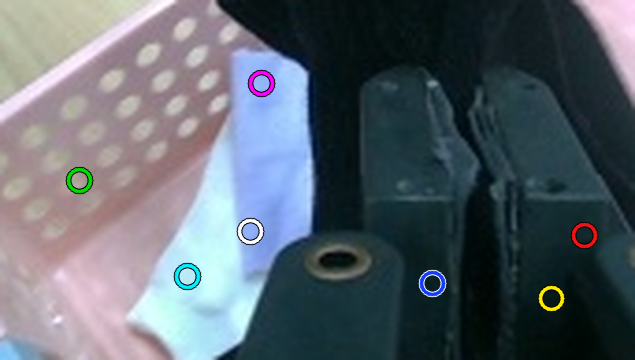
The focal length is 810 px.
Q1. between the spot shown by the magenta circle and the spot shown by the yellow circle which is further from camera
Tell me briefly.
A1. The more distant is the spot shown by the magenta circle.

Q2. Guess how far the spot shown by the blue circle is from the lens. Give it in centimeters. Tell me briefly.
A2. 7.7 cm, roughly.

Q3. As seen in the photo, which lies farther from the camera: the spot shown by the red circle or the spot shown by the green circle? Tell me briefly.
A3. The spot shown by the green circle is the farther one.

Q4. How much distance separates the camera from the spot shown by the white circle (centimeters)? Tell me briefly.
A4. I'd say 30.0 cm.

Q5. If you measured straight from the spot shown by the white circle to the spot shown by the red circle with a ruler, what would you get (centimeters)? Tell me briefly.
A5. They're about 23.2 cm apart.

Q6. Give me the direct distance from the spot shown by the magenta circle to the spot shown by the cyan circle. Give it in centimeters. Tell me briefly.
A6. My estimate is 7.6 cm.

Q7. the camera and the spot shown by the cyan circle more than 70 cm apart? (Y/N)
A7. N

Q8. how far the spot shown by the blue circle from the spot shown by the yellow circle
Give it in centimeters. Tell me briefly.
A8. They're about 1.1 cm apart.

